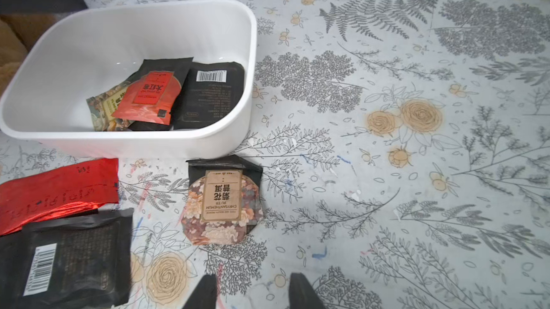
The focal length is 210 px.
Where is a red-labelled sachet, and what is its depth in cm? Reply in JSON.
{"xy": [57, 193], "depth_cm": 20.1}
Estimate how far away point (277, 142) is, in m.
0.228
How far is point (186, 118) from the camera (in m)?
0.240
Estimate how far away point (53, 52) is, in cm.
24.4
